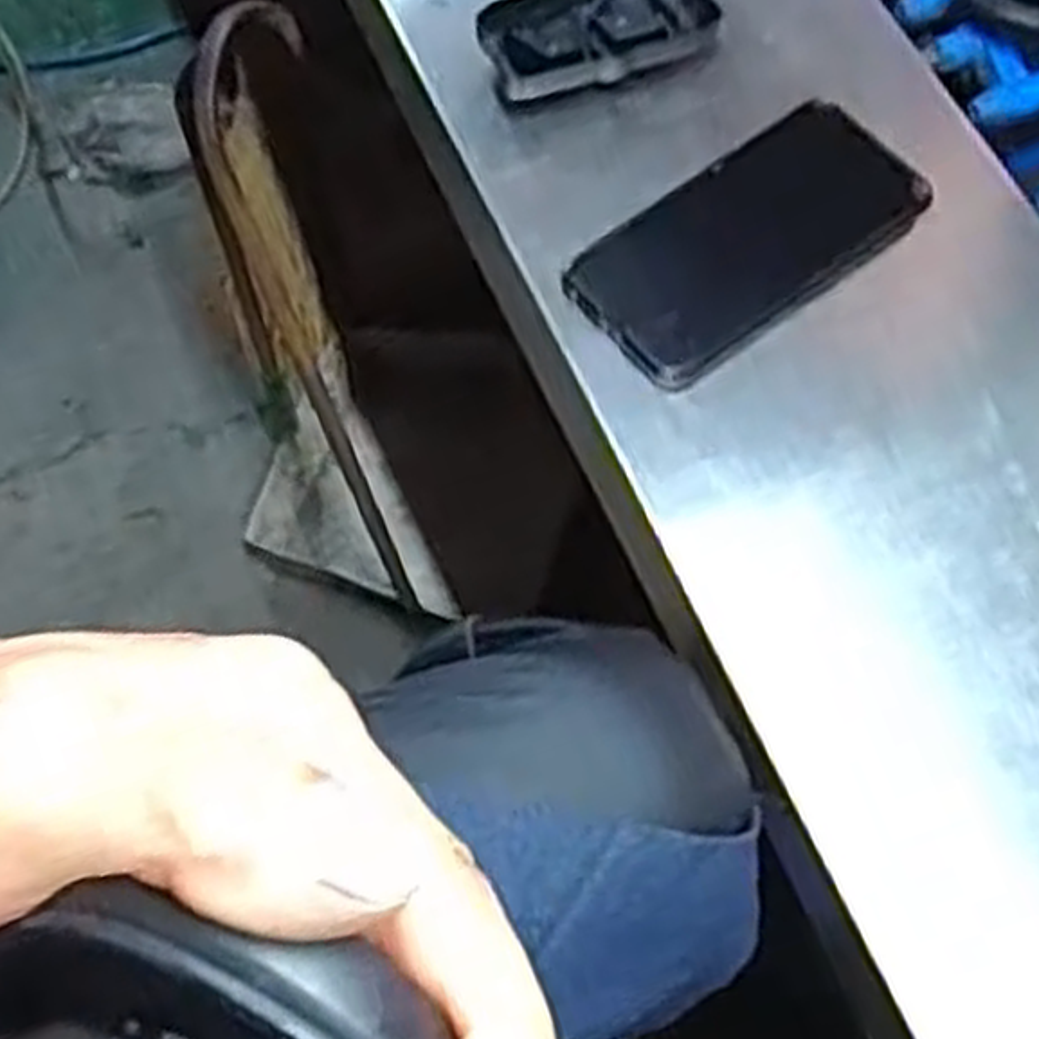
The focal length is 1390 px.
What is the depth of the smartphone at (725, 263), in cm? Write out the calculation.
Edges: (606, 337), (885, 144)
True span across the line of sight ≈ 15.2 cm
Span in pixels = sqrt((885 - 606)^2 + (337 - 144)^2) = 339 px
Depth = focal length * true span / span in pixels = 1390 * 15.2 / 339 = 62.3 cm
